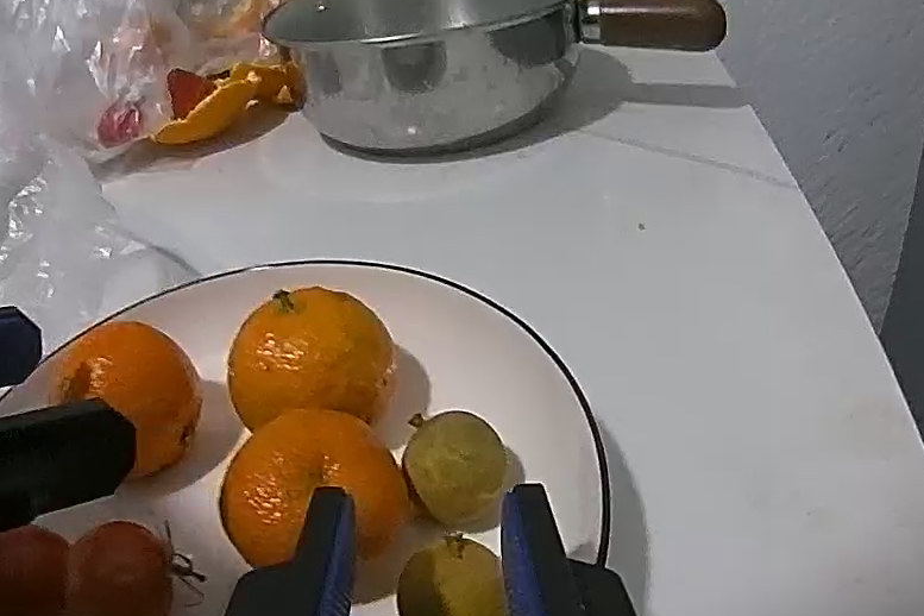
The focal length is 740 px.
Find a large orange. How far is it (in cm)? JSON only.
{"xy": [302, 451], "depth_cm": 14.9}
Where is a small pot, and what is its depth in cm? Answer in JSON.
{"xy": [440, 54], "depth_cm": 30.0}
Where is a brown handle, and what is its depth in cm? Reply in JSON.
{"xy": [672, 22], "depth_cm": 31.2}
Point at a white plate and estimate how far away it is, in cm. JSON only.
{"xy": [467, 354], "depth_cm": 19.7}
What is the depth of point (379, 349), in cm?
18.4
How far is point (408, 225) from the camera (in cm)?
29.7
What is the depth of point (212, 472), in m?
0.20
